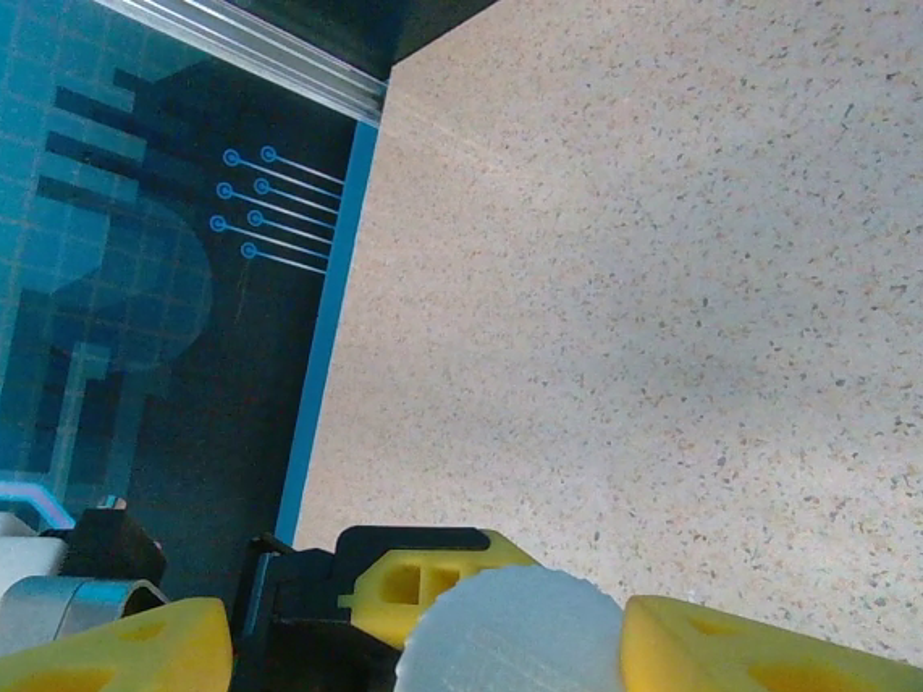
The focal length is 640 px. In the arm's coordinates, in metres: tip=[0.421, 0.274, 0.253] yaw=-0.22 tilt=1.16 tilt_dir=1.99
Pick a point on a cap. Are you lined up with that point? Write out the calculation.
Cap: pixel (518, 679)
Going straight down, the gripper lands at: (449, 629)
Error right in the image ≈ 0.008 m
Error up in the image ≈ -0.007 m
Image right, in the arm's axes = (cos(yaw), sin(yaw)) = (cos(-0.22), sin(-0.22)) = (0.976, -0.218)
Image up, in the arm's axes = (-sin(yaw), cos(yaw)) = (0.218, 0.976)
Move = error right * image right + error up * image up = 0.008 * (0.976, -0.218) + (-0.007) * (0.218, 0.976) = (0.006, -0.009) m
Target = tip + move = (0.421, 0.274) + (0.006, -0.009) = (0.427, 0.265) m
Distance to move = sqrt(0.006^2 + (-0.009)^2) = 0.011 m
Lined up (within 0.02 m)? 0.011 < 0.02, so yes
